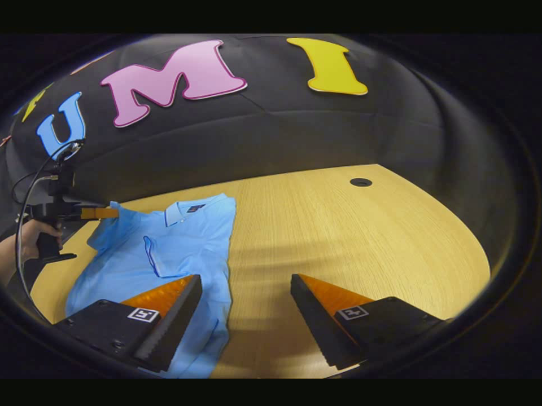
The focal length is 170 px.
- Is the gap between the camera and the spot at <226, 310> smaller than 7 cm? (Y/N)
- N
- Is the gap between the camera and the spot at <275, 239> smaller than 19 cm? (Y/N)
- N
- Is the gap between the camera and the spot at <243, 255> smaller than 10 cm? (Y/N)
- N
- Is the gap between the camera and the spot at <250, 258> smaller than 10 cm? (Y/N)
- N
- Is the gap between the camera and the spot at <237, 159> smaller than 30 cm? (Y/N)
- N
